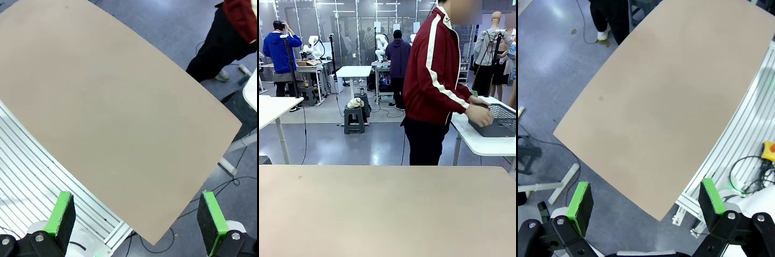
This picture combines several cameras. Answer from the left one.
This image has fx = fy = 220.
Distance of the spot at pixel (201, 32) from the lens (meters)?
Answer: 2.11 metres
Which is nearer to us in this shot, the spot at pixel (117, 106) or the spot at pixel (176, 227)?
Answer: The spot at pixel (117, 106)
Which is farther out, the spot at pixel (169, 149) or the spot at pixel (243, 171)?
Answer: The spot at pixel (243, 171)
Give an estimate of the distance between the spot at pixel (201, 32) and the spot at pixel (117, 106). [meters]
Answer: 1.80 metres
